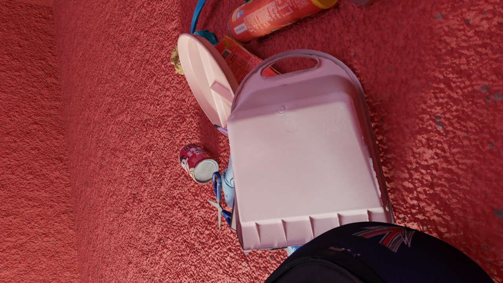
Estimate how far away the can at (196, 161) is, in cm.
85.8
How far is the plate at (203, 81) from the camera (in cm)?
72.5
